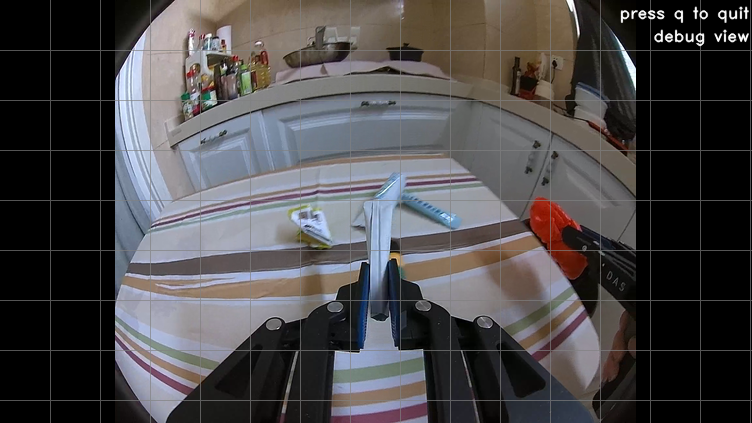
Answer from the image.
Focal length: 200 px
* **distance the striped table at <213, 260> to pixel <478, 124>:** 92 cm
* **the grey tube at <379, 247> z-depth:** 12 cm
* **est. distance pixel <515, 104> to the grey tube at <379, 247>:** 69 cm
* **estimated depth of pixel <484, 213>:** 27 cm
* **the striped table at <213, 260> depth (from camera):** 19 cm
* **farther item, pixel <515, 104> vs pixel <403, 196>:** Pixel <515, 104>
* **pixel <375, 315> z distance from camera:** 10 cm
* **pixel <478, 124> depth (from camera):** 69 cm
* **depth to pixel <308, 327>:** 6 cm
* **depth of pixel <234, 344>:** 12 cm
